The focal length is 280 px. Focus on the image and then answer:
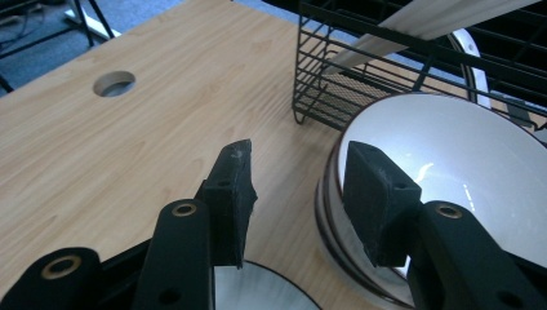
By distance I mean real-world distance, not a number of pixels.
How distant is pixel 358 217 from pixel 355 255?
0.060 m

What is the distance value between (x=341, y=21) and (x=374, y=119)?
0.078 metres

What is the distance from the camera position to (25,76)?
1.280 m

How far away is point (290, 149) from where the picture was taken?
28.5cm

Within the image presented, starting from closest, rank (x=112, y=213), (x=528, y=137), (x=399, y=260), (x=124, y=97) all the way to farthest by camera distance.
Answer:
(x=399, y=260)
(x=528, y=137)
(x=112, y=213)
(x=124, y=97)

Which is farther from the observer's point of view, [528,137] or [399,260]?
[528,137]

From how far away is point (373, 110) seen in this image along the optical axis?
0.163 m

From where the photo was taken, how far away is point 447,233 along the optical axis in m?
0.061

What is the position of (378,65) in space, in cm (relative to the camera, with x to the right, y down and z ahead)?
(13.7, -11.8, 36.5)

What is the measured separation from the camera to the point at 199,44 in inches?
15.45

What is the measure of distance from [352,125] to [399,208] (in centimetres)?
9.2

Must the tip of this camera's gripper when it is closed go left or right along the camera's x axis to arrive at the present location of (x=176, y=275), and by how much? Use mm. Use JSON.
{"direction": "left", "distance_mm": 27}

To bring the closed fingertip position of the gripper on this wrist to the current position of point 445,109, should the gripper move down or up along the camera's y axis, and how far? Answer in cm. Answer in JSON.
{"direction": "up", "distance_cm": 3.5}

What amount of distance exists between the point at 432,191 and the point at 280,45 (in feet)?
0.969

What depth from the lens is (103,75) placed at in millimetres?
350

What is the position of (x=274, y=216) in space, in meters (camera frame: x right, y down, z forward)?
(0.000, 0.052, 0.242)

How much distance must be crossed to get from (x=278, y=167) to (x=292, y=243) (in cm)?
7.5

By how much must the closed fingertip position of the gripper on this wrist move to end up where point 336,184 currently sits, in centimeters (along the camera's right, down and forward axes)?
(2.3, 0.7, 3.4)

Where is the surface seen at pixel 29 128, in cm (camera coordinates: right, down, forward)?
(-26.0, -2.9, 29.6)

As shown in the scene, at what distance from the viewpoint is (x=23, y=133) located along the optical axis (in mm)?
292

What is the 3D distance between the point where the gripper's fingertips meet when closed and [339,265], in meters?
0.077

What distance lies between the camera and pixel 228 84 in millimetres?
343

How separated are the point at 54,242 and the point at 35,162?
0.096 meters

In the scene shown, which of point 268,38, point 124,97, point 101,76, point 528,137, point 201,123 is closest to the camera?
point 528,137

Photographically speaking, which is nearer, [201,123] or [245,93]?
[201,123]

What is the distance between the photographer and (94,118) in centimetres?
30.7

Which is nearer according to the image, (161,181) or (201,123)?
(161,181)
